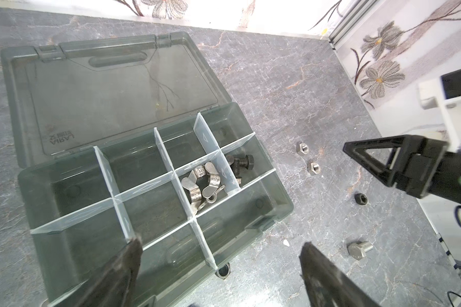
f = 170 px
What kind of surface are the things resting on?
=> They are on a grey surface with a marble-like pattern.
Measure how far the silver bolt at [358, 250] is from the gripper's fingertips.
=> 35.5 cm
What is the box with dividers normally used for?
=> It is normally used for sorting and storing small parts.
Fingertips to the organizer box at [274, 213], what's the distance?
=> 21.1 cm
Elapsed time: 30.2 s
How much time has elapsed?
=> 30.2 s
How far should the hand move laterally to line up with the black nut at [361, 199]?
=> right: 30.6 cm
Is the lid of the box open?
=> Yes, it's open.
